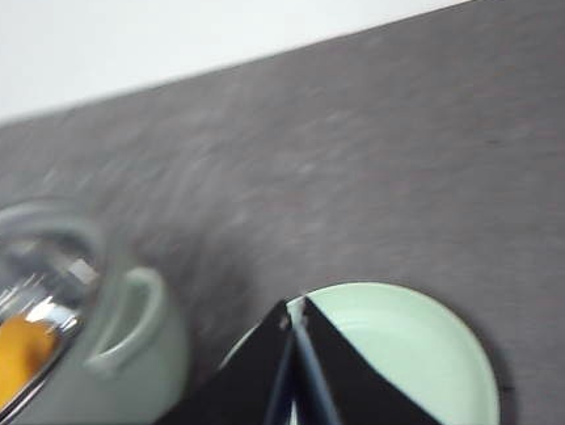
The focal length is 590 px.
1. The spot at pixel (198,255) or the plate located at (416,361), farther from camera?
The spot at pixel (198,255)
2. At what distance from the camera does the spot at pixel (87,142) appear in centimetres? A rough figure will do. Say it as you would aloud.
Eighty-six centimetres
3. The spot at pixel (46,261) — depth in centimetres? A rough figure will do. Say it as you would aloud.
Fifty-one centimetres
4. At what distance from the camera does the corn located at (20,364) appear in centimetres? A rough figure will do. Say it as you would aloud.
Forty-four centimetres
